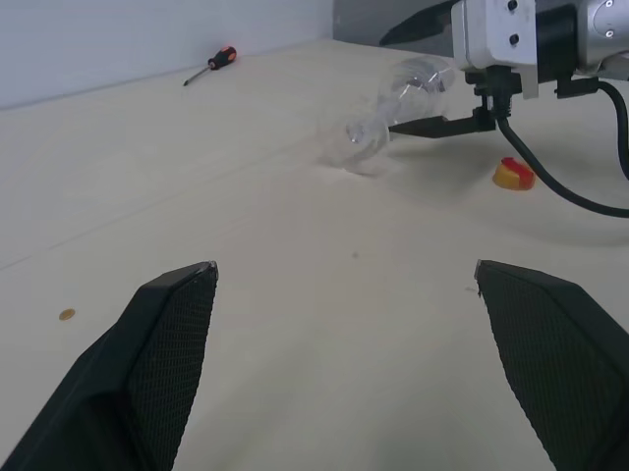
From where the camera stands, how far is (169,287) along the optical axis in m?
0.076

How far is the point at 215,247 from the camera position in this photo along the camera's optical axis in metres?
0.268

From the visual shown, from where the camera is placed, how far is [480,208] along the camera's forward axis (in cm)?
29.6

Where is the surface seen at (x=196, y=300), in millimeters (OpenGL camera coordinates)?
(-27, -14, -86)

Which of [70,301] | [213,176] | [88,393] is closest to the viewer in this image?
[88,393]

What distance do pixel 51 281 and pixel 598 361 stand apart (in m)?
0.278

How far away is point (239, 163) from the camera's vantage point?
1.214 feet

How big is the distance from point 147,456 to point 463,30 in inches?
10.19

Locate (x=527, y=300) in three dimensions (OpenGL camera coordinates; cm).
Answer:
(4.3, -1.3, -8.0)

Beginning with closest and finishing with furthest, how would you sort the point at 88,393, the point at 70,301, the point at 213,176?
the point at 88,393 → the point at 70,301 → the point at 213,176

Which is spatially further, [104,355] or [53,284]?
[53,284]

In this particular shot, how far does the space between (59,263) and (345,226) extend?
19.6 centimetres

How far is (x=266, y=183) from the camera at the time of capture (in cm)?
33.8

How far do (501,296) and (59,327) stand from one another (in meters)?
0.224

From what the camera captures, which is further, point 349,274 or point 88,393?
point 349,274

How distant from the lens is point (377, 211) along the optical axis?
298 mm

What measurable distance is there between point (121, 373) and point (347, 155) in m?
0.318

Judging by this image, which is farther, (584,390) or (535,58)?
(535,58)

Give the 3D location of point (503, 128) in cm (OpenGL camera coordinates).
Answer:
(12.6, 7.4, -26.0)

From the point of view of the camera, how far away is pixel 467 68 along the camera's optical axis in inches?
9.56

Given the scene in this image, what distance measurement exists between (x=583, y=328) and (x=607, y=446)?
1.8 centimetres

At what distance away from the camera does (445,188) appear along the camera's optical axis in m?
0.319

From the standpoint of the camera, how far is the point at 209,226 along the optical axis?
11.38 inches
